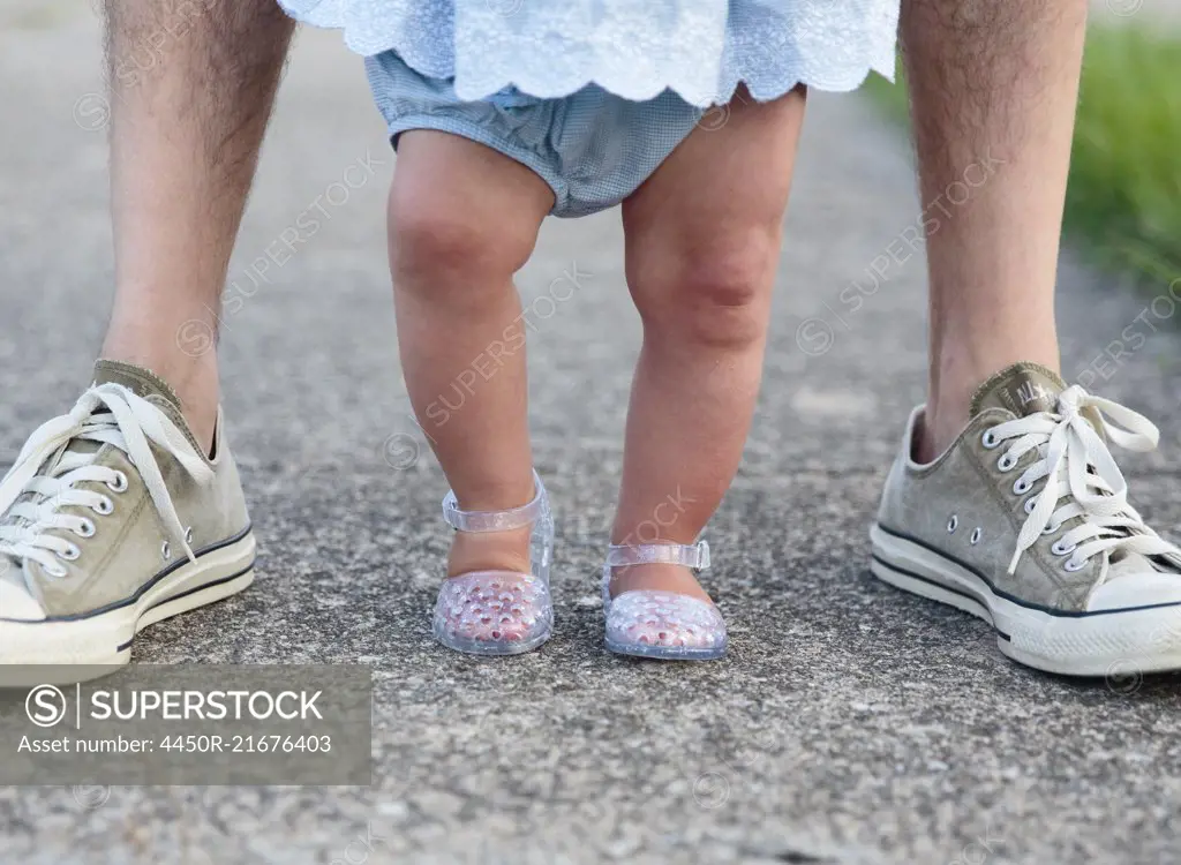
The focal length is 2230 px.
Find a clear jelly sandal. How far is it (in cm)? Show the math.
Location: (498, 592)
Edge pixels: (480, 654), (534, 472)
Size in pixels = √((534 − 480)² + (654 − 472)²) = 190 px
Actual size ≈ 9.0 cm
Distance = focal length × actual size / size in pixels = 2230 × 9.0 / 190 = 105.6 cm
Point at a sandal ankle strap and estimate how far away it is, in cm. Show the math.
Location: (495, 516)
Edge pixels: (444, 519), (544, 508)
Size in pixels = √((544 − 444)² + (519 − 508)²) = 101 px
Actual size ≈ 4.9 cm
Distance = focal length × actual size / size in pixels = 2230 × 4.9 / 101 = 108.2 cm
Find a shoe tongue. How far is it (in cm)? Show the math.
Location: (1020, 390)
Edge pixels: (972, 398), (1065, 383)
Size in pixels = √((1065 − 972)² + (398 − 383)²) = 94 px
Actual size ≈ 4.7 cm
Distance = focal length × actual size / size in pixels = 2230 × 4.7 / 94 = 111.5 cm
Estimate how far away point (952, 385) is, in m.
1.153
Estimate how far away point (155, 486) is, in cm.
107.2
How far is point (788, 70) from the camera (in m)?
0.999
